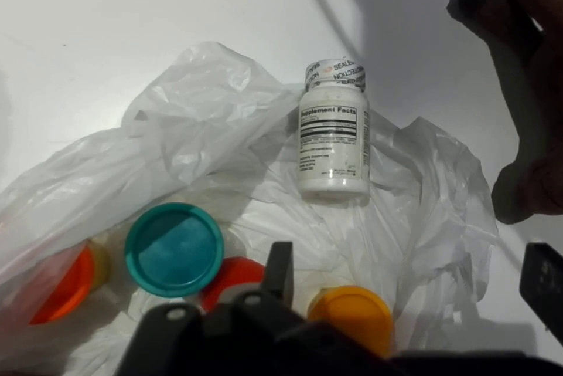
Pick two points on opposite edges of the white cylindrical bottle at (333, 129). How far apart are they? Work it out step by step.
Real span ≈ 4.4 cm
Edges: (298, 129), (370, 130)
Apparent span = √((370 - 298)² + (130 - 129)²) = 72 px
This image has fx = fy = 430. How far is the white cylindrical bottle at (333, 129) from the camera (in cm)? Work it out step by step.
Depth = focal length · real span / apparent span = 430 · 4.4 / 72 = 26.3 cm
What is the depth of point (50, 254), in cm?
20.7
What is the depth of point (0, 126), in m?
0.27
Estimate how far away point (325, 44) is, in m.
0.31
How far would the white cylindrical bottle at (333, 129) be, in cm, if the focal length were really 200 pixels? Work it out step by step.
Depth = focal length · real span / apparent span = 200 · 4.4 / 72 = 12.2 cm
